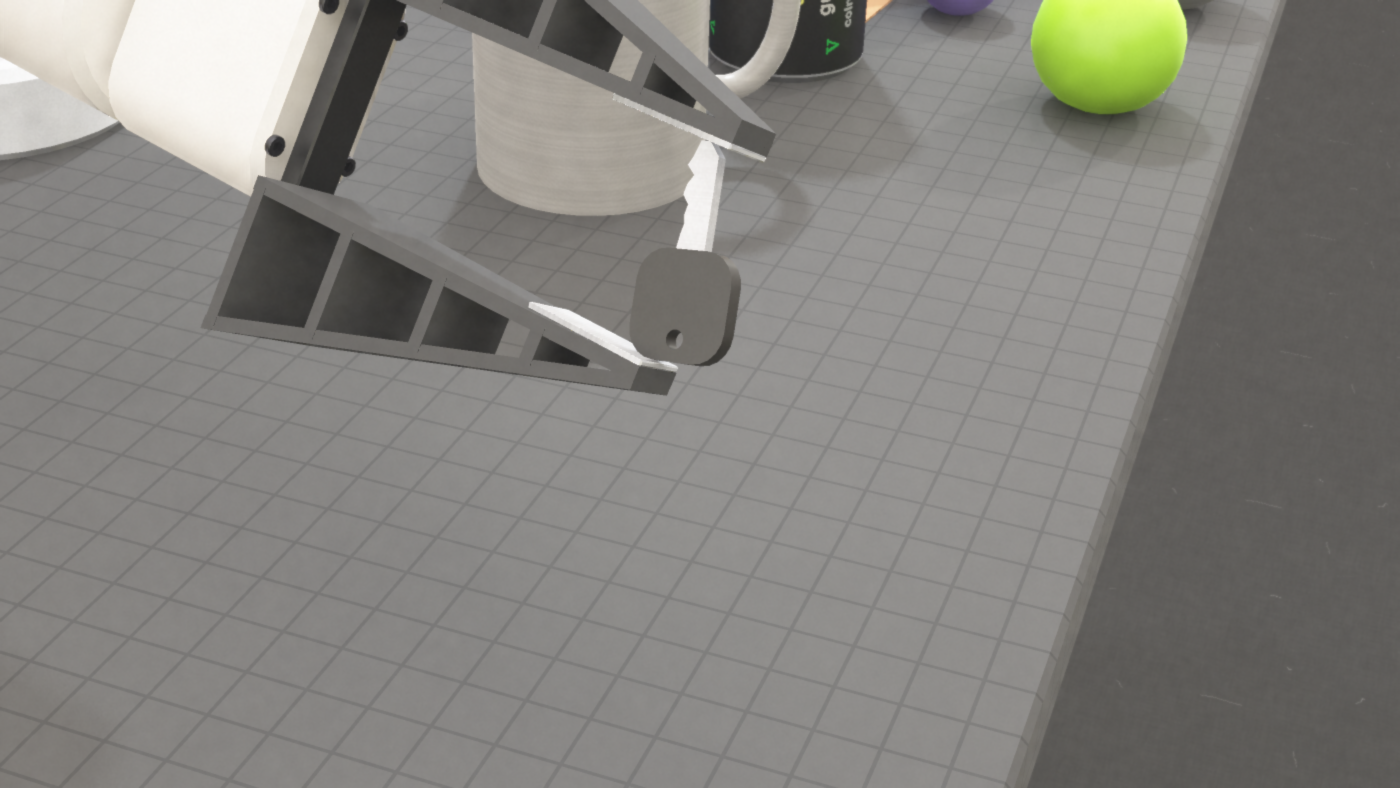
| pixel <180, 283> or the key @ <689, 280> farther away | pixel <180, 283> |
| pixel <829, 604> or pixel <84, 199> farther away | pixel <84, 199> |
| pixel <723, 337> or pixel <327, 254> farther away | pixel <327, 254> |
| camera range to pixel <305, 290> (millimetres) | 432 |
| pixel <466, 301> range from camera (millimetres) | 396 |
